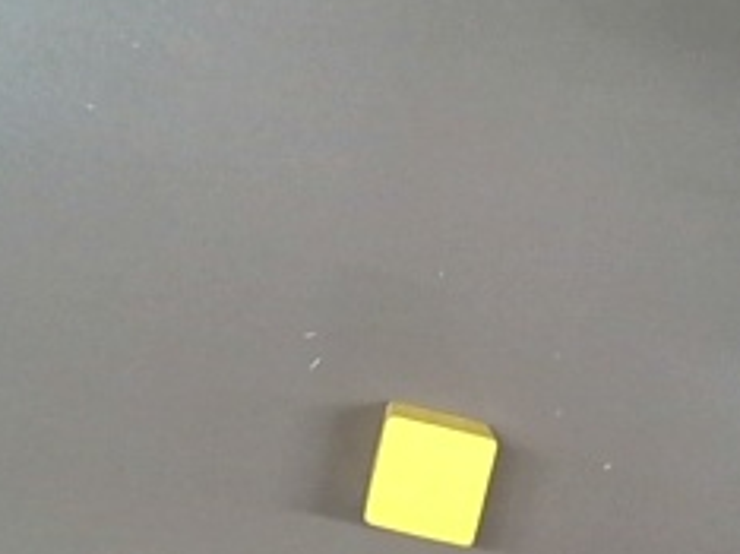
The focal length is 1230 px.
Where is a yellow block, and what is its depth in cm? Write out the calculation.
Pixel: (434, 457)
Edges: (417, 536), (445, 413)
Apparent size = √((445 − 417)² + (536 − 413)²) = 126 px
Physical size ≈ 5.6 cm
Depth = focal length × physical size ÷ apparent size = 1230 × 5.6 ÷ 126 = 54.7 cm
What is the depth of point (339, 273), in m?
0.570
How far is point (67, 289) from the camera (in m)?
0.570
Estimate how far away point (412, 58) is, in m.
0.554
